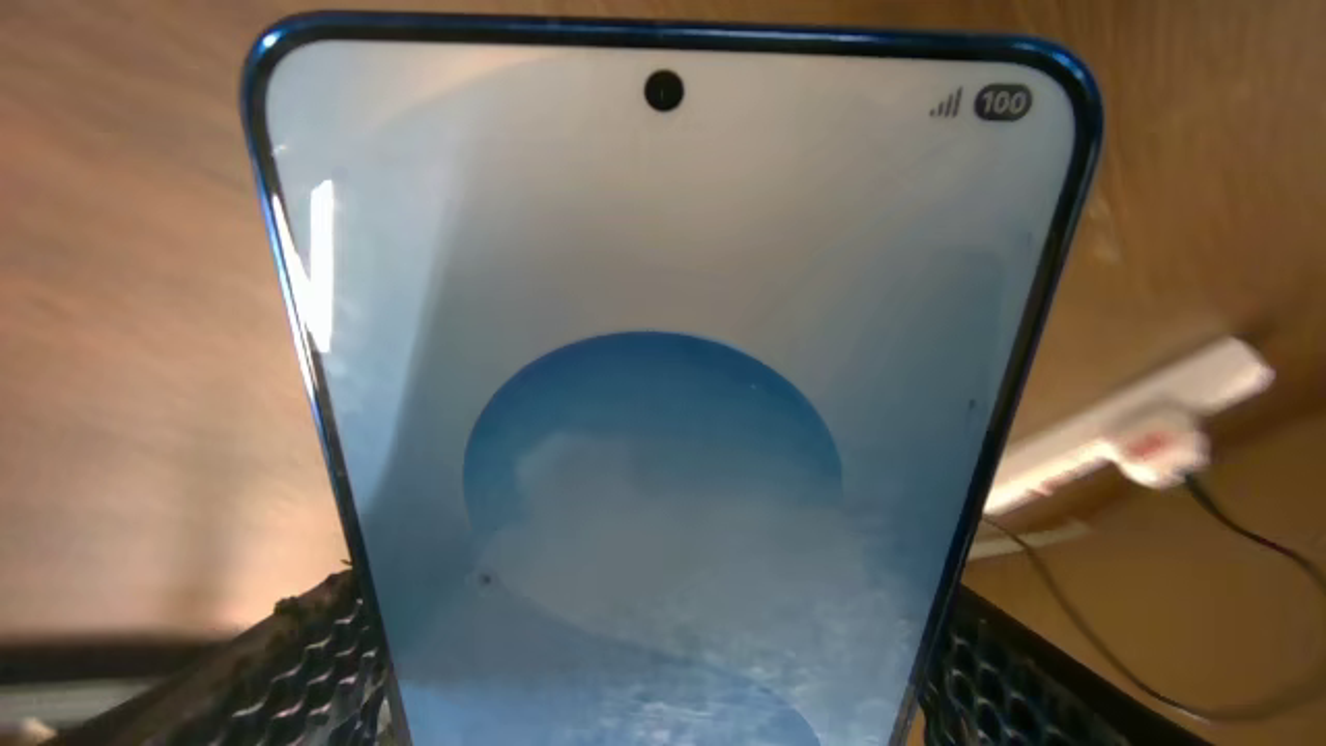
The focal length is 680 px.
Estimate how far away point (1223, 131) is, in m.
0.258
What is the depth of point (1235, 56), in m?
0.226
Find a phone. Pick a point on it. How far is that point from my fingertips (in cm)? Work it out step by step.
Where the fingertips would meet: pixel (656, 612), depth ~ 9.5 cm
Phone: pixel (670, 247), depth ~ 6.4 cm
Forward = object depth - fingertip depth = 6.4 - 9.5 = -3.1 cm
Right of the fingertips ~ 0.2 cm
Down from the fingertips ~ -4.6 cm
Distance = sqrt(forward**2 + right**2 + down**2) = sqrt((-3.1)**2 + 0.2**2 + (-4.6)**2) = 5.6 cm
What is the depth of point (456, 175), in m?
0.061
